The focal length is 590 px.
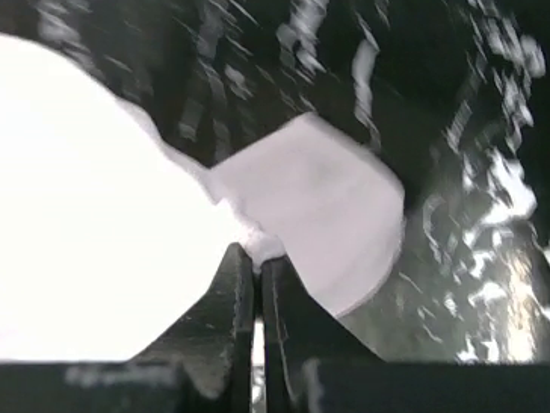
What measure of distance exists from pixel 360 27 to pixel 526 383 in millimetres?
360

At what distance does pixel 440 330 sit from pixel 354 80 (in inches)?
6.60

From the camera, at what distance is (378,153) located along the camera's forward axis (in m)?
0.380

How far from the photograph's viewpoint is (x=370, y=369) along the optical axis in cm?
3.5

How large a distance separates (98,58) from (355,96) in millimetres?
214

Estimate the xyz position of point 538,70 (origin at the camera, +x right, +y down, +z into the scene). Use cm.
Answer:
(14.9, -7.7, 33.1)

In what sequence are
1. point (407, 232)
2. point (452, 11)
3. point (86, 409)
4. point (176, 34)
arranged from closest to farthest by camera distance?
point (86, 409) < point (452, 11) < point (407, 232) < point (176, 34)

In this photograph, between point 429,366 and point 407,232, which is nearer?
point 429,366

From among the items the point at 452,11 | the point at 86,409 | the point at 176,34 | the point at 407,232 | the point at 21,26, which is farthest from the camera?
the point at 21,26

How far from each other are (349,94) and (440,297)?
0.141 metres

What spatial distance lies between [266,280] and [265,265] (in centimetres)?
1.1

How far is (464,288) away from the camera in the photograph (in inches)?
14.53

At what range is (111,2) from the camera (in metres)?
0.448

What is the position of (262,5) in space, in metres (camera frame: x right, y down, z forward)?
(-0.009, -0.137, 0.396)

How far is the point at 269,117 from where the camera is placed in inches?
16.01

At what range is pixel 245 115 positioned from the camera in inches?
16.33

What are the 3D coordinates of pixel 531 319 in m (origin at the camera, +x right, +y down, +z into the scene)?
(0.152, 0.067, 0.356)

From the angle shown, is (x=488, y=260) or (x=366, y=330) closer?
(x=488, y=260)

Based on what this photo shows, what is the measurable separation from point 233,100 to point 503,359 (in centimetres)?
24.4

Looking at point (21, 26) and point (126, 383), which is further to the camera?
point (21, 26)

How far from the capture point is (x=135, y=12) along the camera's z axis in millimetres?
441

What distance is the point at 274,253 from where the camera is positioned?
0.446 feet

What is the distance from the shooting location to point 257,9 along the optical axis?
15.66 inches
